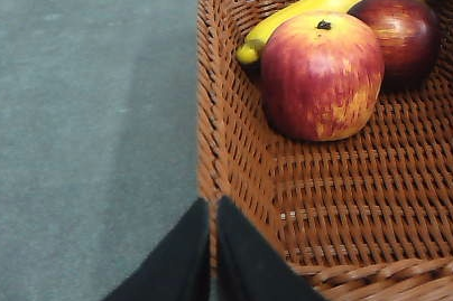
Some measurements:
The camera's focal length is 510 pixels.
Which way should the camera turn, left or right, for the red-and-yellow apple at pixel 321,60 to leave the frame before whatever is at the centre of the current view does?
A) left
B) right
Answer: A
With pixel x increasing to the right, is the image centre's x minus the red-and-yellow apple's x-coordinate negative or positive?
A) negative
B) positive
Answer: A
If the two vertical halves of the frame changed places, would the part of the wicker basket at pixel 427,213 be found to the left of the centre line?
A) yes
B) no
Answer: A
